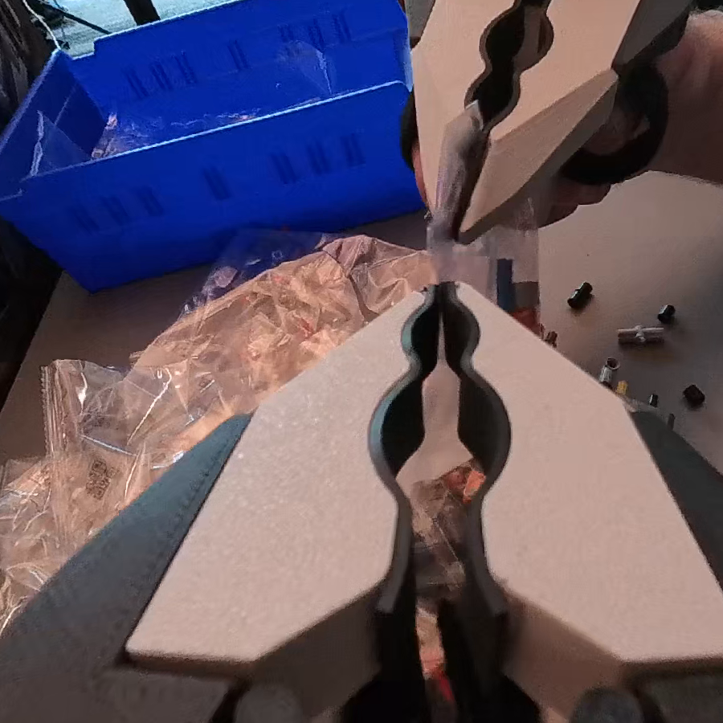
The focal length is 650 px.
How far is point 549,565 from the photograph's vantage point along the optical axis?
7.0cm

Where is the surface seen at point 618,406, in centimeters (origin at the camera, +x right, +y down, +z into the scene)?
(3.9, 0.7, 9.2)

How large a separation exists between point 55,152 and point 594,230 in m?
0.400

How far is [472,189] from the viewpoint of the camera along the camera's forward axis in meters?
0.159

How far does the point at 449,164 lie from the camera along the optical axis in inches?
6.03

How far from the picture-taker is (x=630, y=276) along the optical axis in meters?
0.372

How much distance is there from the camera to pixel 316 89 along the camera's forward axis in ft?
1.846

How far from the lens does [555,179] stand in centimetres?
23.5

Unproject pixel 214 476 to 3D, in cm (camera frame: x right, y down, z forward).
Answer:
(-1.8, 1.5, 8.7)

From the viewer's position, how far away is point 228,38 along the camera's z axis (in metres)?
0.560

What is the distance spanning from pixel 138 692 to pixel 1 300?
0.478m

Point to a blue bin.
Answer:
(215, 128)

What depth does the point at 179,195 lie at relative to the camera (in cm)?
44.5
